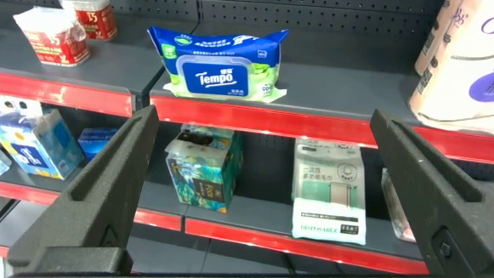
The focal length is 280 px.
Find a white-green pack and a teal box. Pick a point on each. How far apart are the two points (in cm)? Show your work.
White-green pack: pixel (329, 215), depth: about 67.2 cm
Teal box: pixel (35, 138), depth: about 67.8 cm
Gap across the image: about 73.2 cm
Depth gap = 67.8 - 67.2 = 0.6 cm
Straight-line distance = sqrt(gap across the image^2 + depth gap^2) = sqrt(73.2^2 + 0.6^2) = 73.2 cm
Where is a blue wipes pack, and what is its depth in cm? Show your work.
Pixel: (222, 66)
Edge pixels: (163, 63), (279, 65)
Size in the image = sqrt((279 - 163)^2 + (65 - 63)^2) = 116 px
Actual size: about 16.5 cm
Depth = focal length * actual size / size in the image = 280 * 16.5 / 116 = 39.8 cm
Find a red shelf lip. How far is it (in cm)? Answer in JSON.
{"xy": [95, 99], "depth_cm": 46.0}
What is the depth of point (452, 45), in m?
0.34
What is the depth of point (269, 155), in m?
0.88
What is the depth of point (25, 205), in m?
1.14
